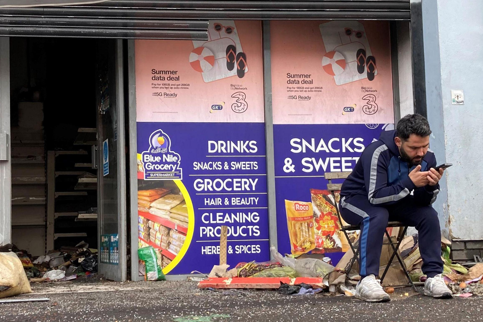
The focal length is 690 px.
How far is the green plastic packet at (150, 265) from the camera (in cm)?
693.4
